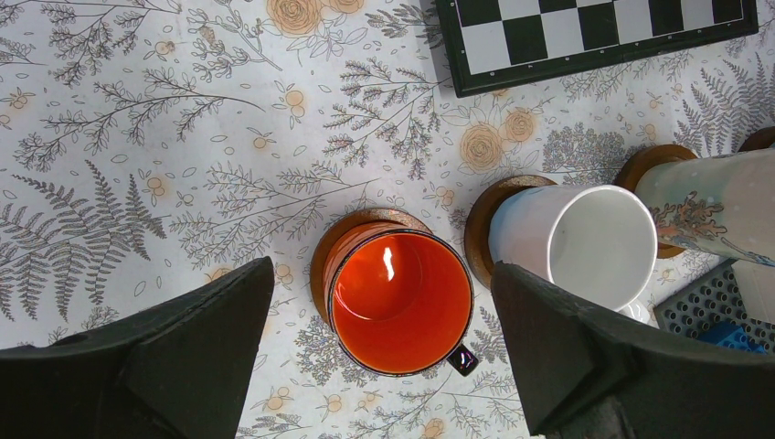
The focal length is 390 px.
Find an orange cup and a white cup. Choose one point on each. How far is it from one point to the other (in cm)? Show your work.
Orange cup: pixel (397, 281), depth ≈ 31.1 cm
White cup: pixel (574, 232), depth ≈ 33.3 cm
Gap in the image plane ≈ 15.6 cm
Depth gap = 33.3 - 31.1 = 2.2 cm
Distance = sqrt(gap in the image plane^2 + depth gap^2) = sqrt(15.6^2 + 2.2^2) = 15.8 cm
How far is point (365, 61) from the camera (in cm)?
30.4
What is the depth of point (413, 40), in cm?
31.2
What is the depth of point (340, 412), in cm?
32.2
